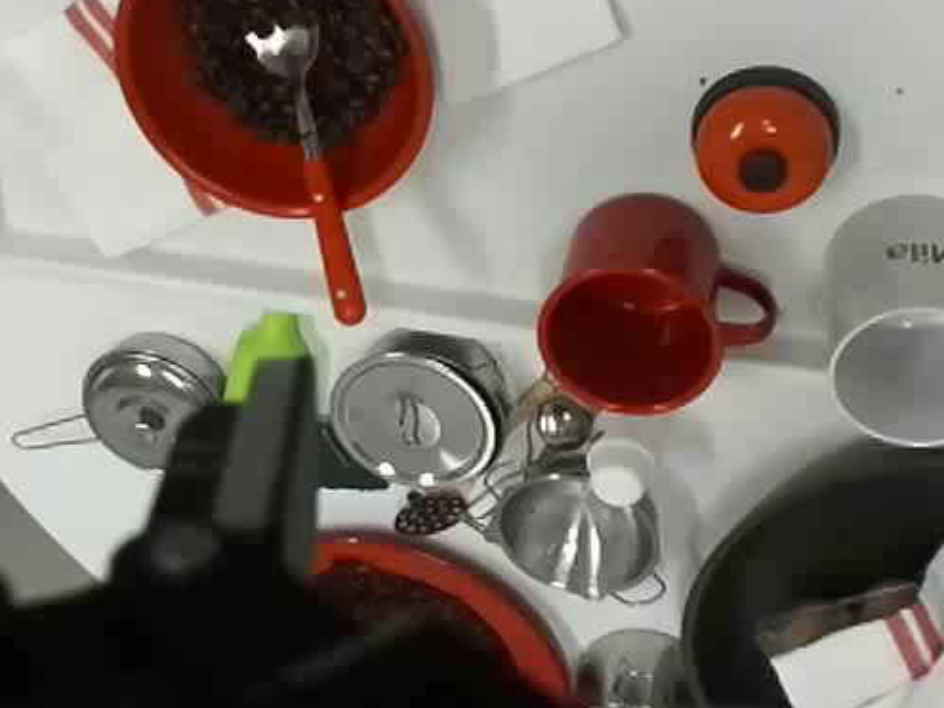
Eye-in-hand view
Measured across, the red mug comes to 10.9 cm.
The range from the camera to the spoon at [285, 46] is 71.0 cm.
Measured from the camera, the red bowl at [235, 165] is 73.4 cm away.
